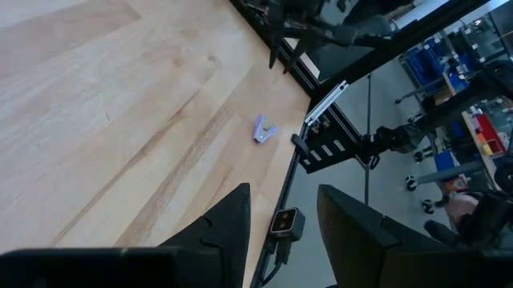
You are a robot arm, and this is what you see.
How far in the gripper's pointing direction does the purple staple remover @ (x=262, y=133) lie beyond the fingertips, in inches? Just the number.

15.4

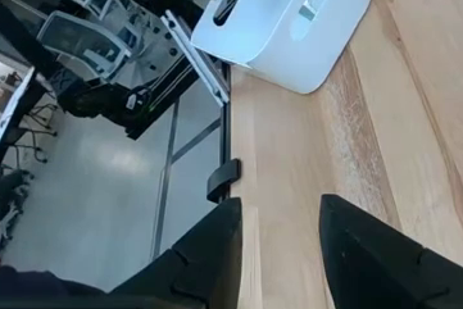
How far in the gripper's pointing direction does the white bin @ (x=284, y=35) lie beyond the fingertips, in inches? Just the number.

11.2

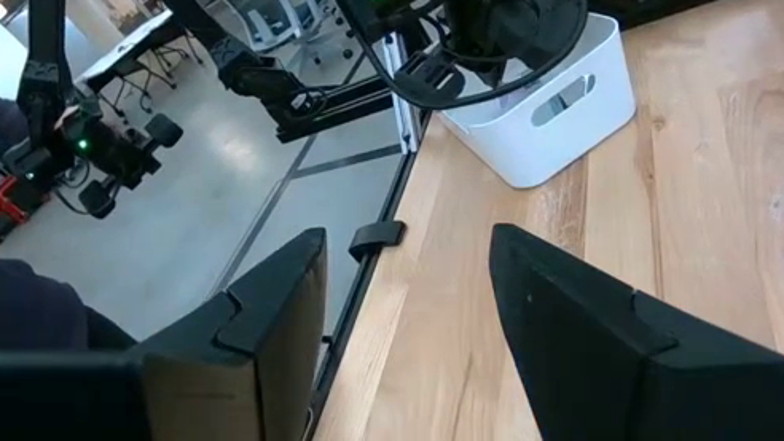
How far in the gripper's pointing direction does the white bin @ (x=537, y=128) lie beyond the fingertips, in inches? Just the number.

11.1

